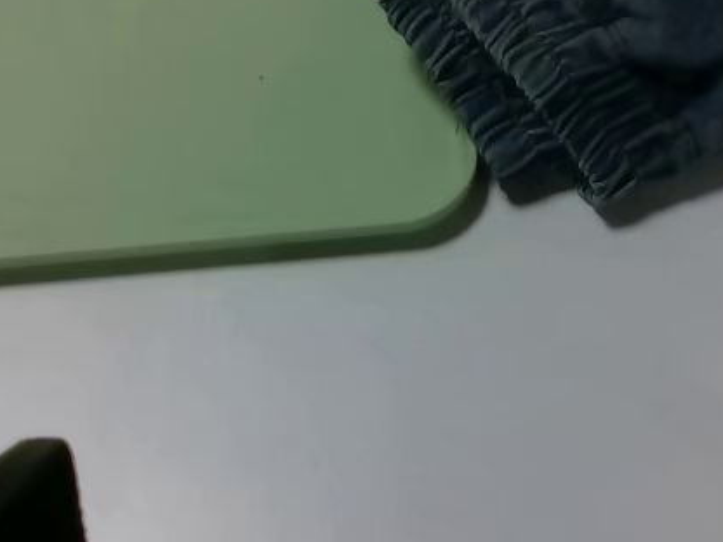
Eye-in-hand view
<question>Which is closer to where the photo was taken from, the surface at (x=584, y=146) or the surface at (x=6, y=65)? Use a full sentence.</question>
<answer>Of the two, the surface at (x=584, y=146) and the surface at (x=6, y=65), the one nearest the camera is the surface at (x=584, y=146).</answer>
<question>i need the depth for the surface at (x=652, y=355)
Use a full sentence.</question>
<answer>The picture puts the surface at (x=652, y=355) at a depth of 37 cm.</answer>
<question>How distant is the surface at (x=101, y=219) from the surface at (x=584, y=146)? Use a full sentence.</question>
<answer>The distance of the surface at (x=584, y=146) from the surface at (x=101, y=219) is about 18 cm.</answer>
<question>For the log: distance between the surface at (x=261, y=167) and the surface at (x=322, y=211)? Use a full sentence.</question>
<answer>From the surface at (x=261, y=167) to the surface at (x=322, y=211) it is 3 cm.</answer>
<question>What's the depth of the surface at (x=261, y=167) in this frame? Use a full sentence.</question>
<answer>From where the picture was taken, the surface at (x=261, y=167) is about 41 cm away.</answer>
